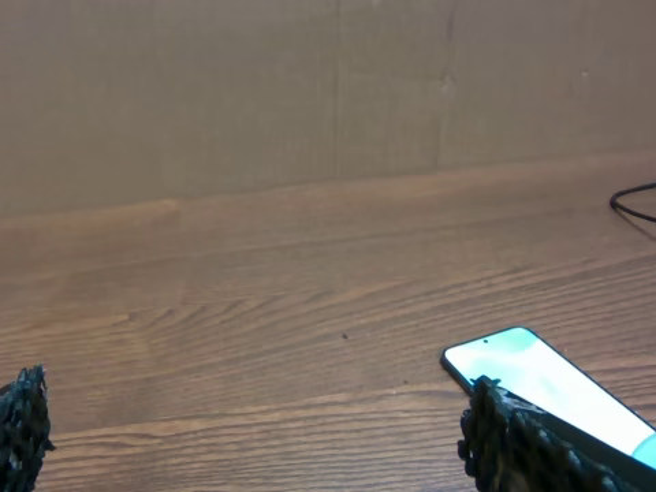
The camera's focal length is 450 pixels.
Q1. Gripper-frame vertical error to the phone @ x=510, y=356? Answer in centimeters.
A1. 13.2 cm down

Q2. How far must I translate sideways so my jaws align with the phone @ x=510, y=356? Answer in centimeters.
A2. 17.3 cm to the right

